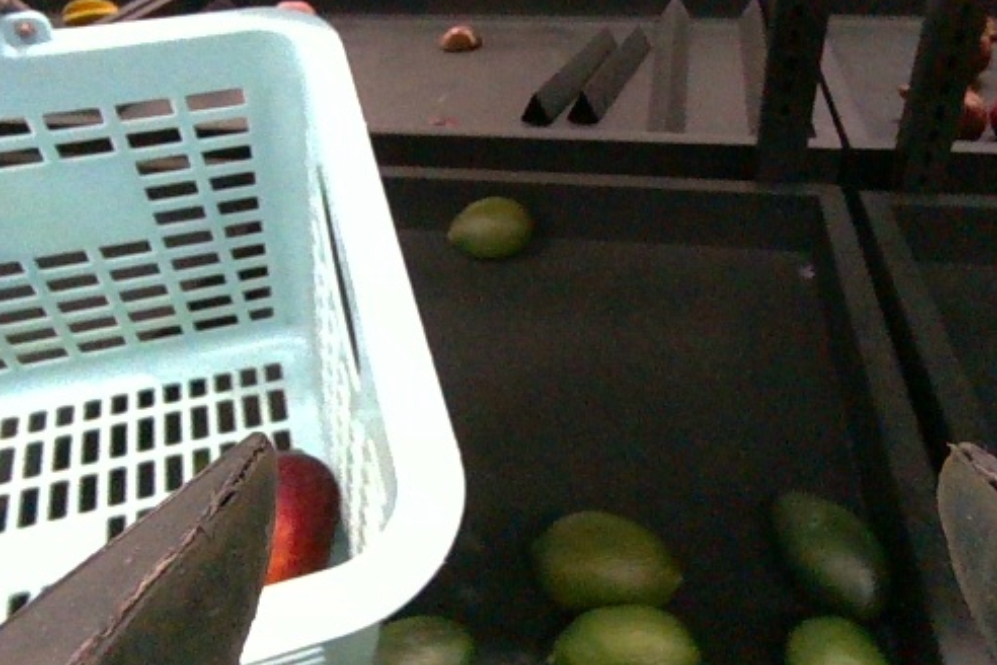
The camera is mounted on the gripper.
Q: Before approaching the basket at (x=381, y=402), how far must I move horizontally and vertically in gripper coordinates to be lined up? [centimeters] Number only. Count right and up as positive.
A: -5.6, -8.0
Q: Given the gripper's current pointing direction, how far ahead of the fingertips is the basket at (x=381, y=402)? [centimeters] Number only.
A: 11.5
